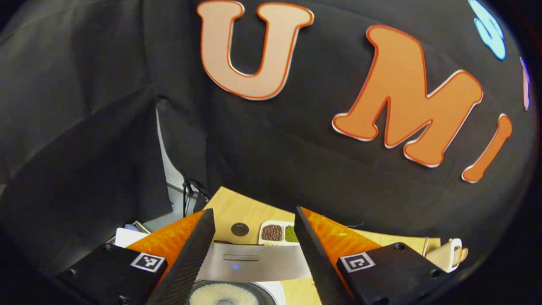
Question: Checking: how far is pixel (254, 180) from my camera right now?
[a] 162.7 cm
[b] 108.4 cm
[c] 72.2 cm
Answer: c

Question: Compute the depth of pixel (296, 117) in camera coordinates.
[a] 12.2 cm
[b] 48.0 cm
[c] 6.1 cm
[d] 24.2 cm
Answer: b

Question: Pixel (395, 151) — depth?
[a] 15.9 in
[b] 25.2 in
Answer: a

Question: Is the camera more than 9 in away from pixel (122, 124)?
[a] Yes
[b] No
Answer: a

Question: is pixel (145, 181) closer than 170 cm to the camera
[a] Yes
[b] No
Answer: a

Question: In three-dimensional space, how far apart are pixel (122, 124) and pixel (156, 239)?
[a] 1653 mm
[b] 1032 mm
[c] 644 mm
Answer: c

